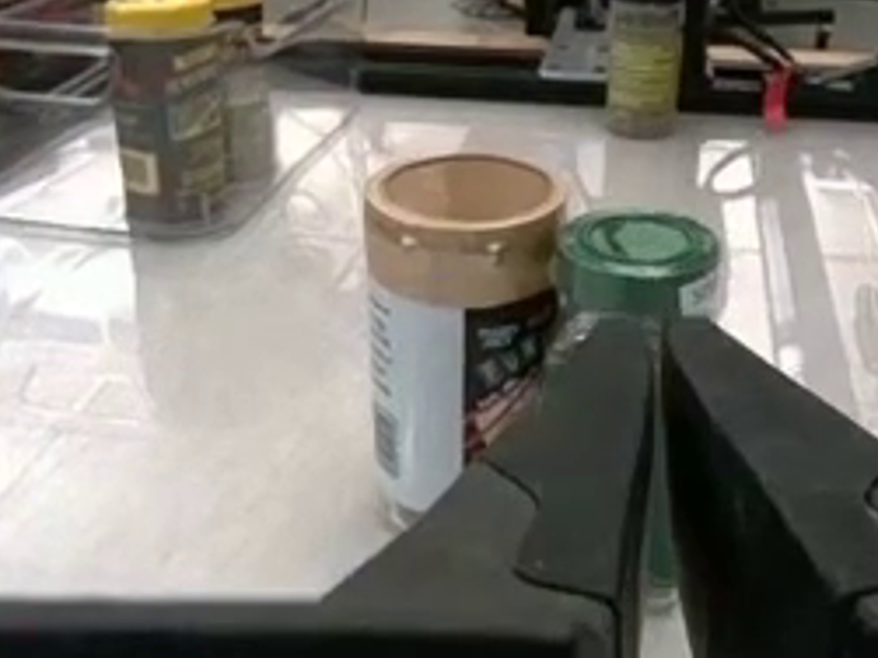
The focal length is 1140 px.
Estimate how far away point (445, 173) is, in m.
0.329
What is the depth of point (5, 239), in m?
0.554
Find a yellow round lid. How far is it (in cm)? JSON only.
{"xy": [141, 12], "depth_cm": 52.4}
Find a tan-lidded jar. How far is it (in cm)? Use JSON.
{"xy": [459, 208], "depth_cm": 32.2}
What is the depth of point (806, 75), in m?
0.768
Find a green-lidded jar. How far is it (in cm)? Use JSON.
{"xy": [638, 257], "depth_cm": 28.9}
